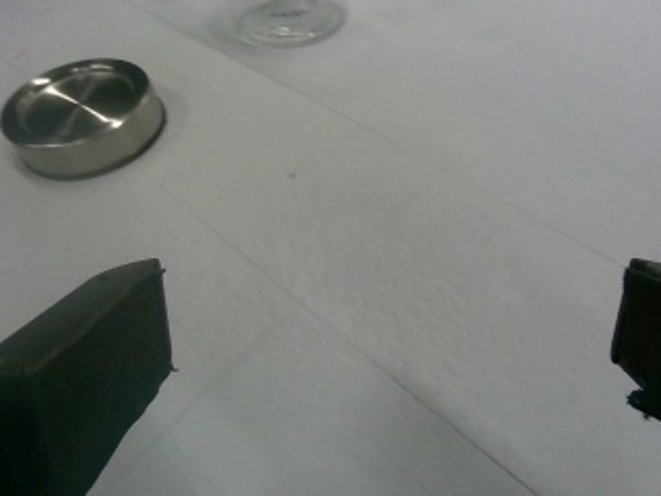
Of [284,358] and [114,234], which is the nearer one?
[284,358]

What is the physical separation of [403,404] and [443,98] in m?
0.164

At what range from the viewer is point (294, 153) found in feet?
0.721

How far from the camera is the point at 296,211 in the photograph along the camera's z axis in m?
0.198

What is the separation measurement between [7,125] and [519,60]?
0.269 metres

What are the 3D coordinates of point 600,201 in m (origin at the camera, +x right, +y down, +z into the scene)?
(0.118, -0.020, 0.191)

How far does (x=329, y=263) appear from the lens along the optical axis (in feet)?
0.595

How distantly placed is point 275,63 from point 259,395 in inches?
7.72

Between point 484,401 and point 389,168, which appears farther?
point 389,168

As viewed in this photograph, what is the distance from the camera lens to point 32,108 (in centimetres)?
22.5

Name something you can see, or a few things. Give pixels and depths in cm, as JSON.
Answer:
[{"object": "lid", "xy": [81, 114], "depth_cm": 21.9}]

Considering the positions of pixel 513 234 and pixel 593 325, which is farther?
pixel 513 234

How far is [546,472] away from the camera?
0.133 meters

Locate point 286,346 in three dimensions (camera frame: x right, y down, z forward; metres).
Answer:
(-0.016, 0.035, 0.163)

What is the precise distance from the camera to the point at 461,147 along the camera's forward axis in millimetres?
215

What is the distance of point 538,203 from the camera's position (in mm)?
192

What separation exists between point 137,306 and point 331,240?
0.118 m

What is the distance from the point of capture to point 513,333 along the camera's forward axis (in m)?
0.159
